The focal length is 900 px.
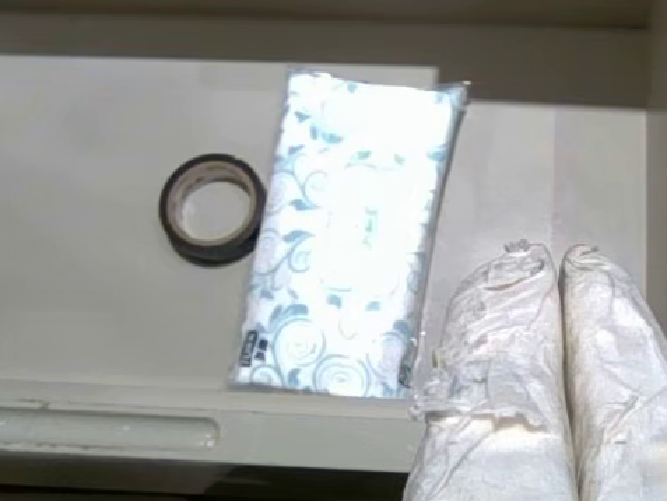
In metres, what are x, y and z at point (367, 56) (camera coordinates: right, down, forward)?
(0.024, -0.123, 0.598)

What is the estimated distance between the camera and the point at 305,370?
49.6 cm

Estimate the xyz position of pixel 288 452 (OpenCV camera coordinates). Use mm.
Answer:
(-15, 71, 316)

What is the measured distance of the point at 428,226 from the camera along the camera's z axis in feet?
1.714

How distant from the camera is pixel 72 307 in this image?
1.865ft

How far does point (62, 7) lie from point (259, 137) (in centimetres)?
16.1

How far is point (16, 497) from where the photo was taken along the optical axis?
0.673 meters

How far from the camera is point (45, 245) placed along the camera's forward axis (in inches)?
23.04

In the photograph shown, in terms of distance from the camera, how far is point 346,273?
511 millimetres

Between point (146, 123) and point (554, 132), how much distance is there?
258 millimetres

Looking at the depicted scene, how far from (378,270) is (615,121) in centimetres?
18.4

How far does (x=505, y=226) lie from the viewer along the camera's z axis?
0.544 metres

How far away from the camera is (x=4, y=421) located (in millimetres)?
337

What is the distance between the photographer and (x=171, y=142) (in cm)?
59.7

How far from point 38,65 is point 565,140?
1.125 feet

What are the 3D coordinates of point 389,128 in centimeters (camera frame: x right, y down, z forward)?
(3.5, -7.1, 54.2)
